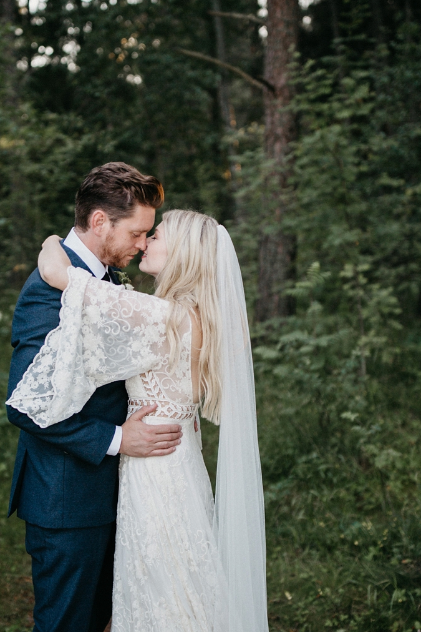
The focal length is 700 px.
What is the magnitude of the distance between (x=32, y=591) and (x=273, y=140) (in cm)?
538

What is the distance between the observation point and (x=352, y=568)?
415 cm

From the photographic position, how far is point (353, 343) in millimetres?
7015

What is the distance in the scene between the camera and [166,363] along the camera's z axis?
104 inches

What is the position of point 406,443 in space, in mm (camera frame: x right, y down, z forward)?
(1541, 1007, 5632)

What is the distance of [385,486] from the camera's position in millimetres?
5029

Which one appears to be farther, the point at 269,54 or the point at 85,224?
the point at 269,54

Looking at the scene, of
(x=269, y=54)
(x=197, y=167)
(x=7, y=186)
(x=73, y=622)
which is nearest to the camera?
(x=73, y=622)

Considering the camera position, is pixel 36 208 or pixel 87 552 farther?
pixel 36 208

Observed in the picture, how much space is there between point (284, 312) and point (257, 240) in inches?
52.4

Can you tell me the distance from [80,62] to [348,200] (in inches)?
373

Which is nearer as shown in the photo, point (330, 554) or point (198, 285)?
point (198, 285)

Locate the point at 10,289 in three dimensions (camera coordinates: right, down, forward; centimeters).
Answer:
(-316, -42, 1087)

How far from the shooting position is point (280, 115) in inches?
304

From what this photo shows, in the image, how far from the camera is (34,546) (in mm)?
2565

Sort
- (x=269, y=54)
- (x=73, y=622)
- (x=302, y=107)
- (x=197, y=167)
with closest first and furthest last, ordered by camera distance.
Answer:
(x=73, y=622)
(x=302, y=107)
(x=269, y=54)
(x=197, y=167)

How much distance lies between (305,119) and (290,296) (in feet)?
6.79

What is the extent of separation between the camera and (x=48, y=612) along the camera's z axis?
250 cm

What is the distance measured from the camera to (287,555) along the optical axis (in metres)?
4.50

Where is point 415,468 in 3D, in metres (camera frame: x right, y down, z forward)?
(1.51, 1.13, 5.29)

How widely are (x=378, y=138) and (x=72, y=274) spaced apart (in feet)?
15.9

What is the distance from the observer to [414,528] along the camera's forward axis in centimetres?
431

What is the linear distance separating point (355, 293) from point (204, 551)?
12.7 feet
